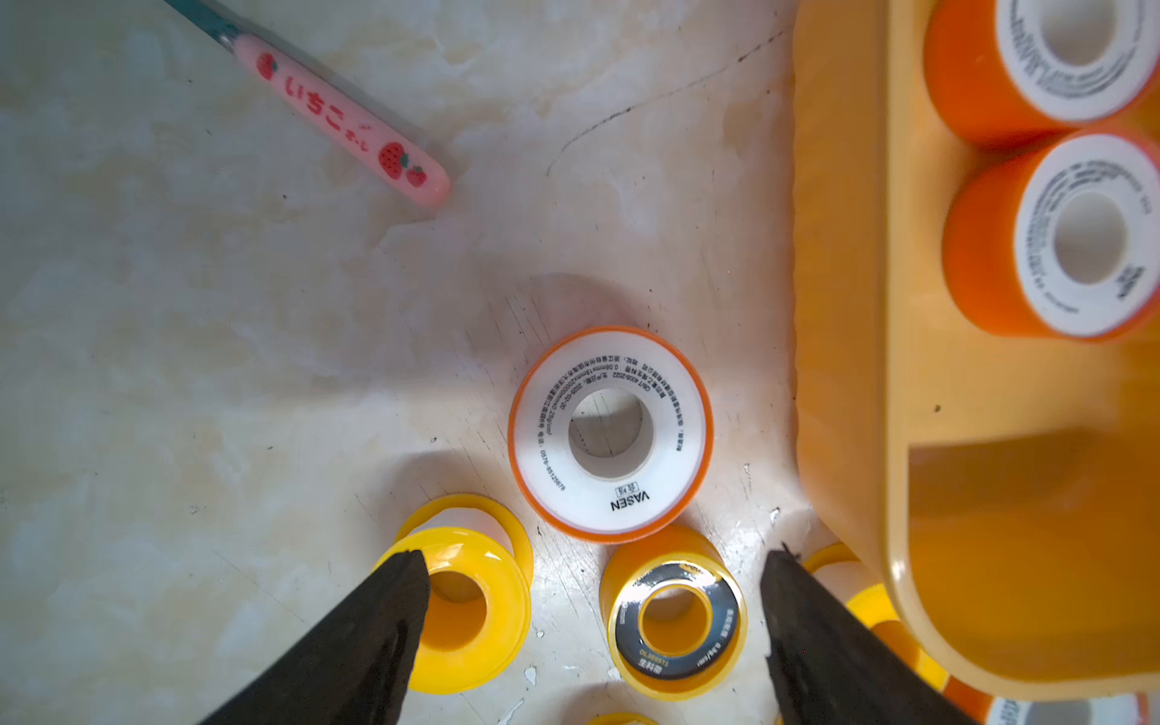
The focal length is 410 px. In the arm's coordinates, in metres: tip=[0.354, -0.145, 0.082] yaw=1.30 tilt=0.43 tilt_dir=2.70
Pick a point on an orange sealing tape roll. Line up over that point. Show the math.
Orange sealing tape roll: at (609, 433)
Where the gripper would land: (573, 500)
Offset right in the picture ≈ 0.016 m
Offset up in the picture ≈ 0.017 m
Picture right, in the arm's axes = (cos(yaw), sin(yaw)) = (cos(1.30), sin(1.30)) = (0.267, 0.964)
Picture up, in the arm's axes = (-sin(yaw), cos(yaw)) = (-0.964, 0.267)
Move = offset right × picture right + offset up × picture up = 0.016 × (0.267, 0.964) + 0.017 × (-0.964, 0.267) = (-0.012, 0.020) m
Goal = tip + move = (0.354, -0.145) + (-0.012, 0.020) = (0.342, -0.125) m
Distance to move = √((-0.012)² + 0.020²) = 0.023 m
Lined up already (within 0.02 m)? 0.023 ≥ 0.02, so no
